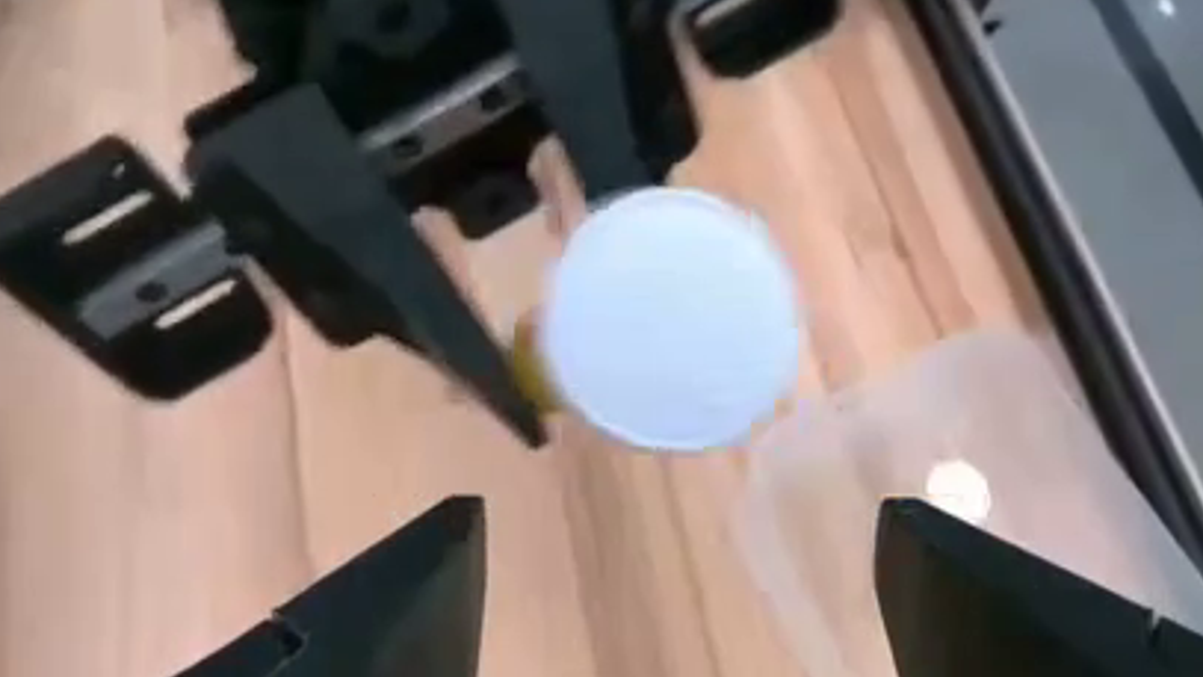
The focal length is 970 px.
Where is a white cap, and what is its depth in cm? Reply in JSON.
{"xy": [672, 303], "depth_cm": 8.5}
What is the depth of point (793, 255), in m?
0.508
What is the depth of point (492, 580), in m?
0.421
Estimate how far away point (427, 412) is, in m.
0.451
